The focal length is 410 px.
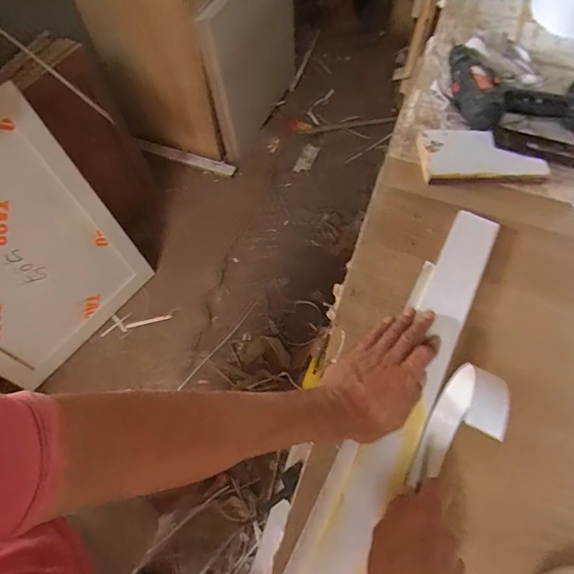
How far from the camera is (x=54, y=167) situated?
1.011m

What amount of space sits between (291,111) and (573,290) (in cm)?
159.0

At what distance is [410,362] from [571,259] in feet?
0.862

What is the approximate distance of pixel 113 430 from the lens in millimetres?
253

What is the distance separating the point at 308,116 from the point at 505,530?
1610 millimetres

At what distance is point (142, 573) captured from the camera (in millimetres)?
1032

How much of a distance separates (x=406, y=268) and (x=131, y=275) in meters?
1.024

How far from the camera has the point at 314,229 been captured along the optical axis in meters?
1.490

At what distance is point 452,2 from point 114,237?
3.327 ft

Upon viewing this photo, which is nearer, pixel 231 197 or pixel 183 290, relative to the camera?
pixel 183 290

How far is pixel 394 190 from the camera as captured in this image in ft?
1.809

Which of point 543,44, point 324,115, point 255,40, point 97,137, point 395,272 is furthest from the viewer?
point 324,115

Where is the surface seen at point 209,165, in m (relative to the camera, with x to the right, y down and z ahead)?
(-0.298, -0.464, 1.560)

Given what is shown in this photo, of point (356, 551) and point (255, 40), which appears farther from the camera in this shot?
point (255, 40)

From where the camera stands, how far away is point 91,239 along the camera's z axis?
1.163 meters

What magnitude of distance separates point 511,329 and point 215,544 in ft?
3.135

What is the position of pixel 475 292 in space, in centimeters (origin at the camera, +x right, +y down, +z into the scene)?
(21.9, 0.6, 47.3)

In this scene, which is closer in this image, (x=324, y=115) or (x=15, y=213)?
(x=15, y=213)

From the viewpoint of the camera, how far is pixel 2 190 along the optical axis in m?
0.918

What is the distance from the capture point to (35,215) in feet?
3.322

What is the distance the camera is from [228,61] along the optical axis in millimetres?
1370

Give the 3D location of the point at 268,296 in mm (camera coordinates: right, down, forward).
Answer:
(-61, 32, 1347)

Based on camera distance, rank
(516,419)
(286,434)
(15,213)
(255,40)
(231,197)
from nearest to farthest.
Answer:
(286,434) < (516,419) < (15,213) < (255,40) < (231,197)
